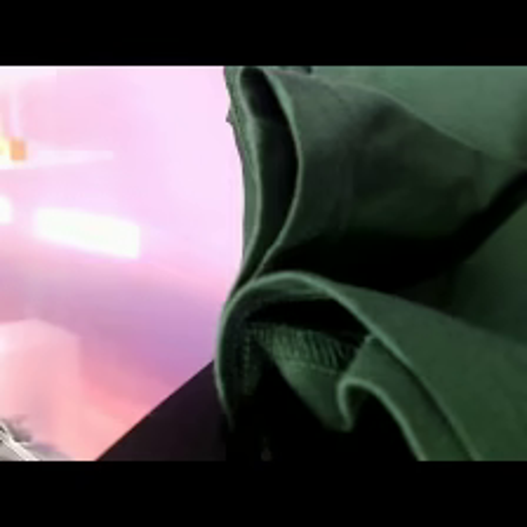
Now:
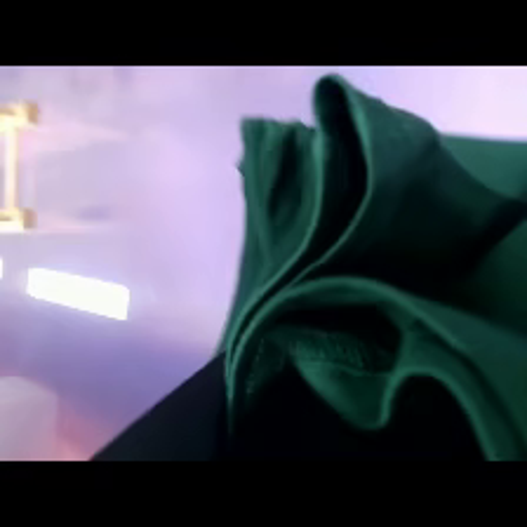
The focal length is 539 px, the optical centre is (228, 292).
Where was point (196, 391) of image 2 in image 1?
on the gripper
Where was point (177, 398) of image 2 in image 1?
on the gripper
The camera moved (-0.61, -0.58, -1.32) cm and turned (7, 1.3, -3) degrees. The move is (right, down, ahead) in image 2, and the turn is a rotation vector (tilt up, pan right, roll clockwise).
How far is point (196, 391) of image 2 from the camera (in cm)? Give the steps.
In image 1: it moves with the camera, so can't triangulate
Depth by eye: about 12.9 cm
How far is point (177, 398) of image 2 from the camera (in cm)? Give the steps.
In image 1: it moves with the camera, so can't triangulate
Depth by eye: about 12.5 cm
